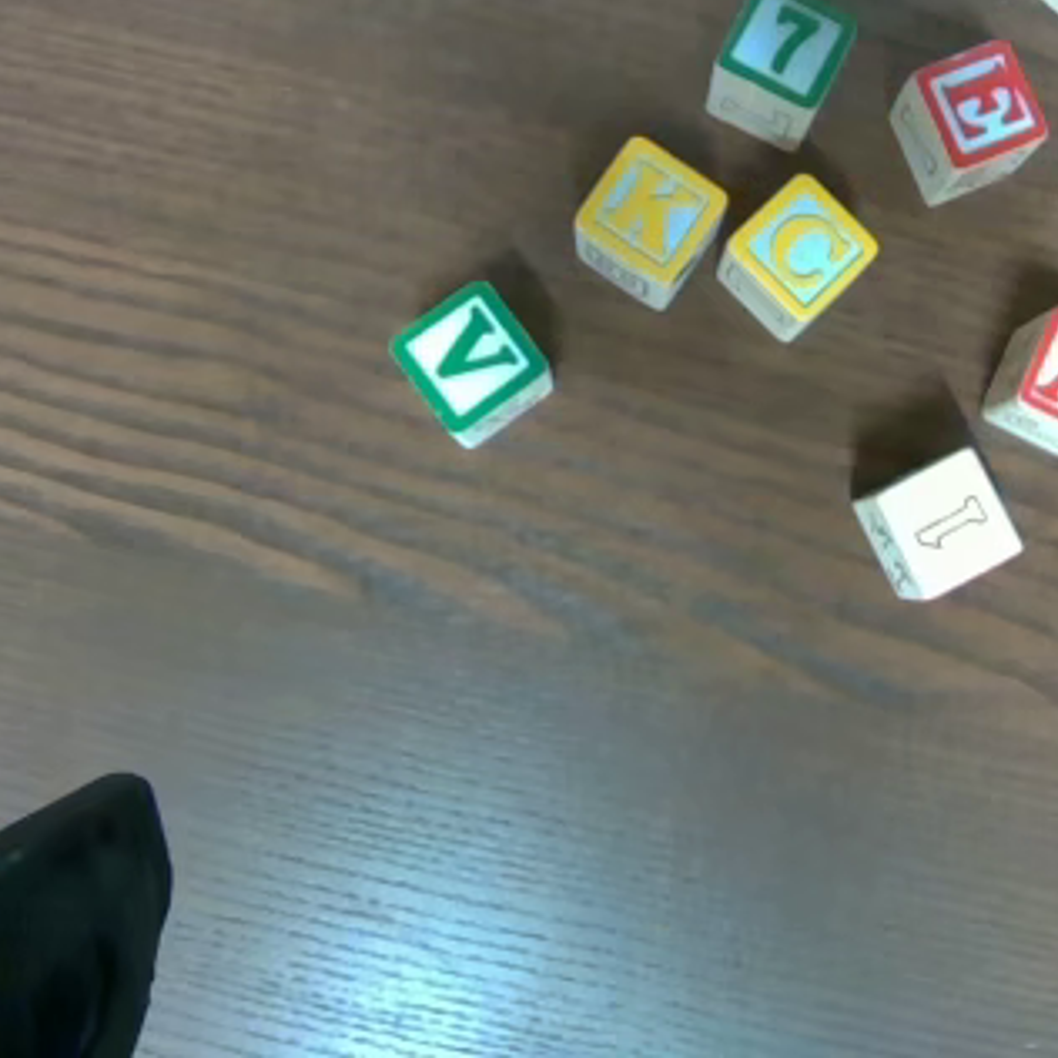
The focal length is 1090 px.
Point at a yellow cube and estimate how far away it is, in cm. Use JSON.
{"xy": [798, 252], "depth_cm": 28.3}
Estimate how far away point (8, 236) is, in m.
0.300
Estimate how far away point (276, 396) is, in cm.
30.0
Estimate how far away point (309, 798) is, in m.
0.289
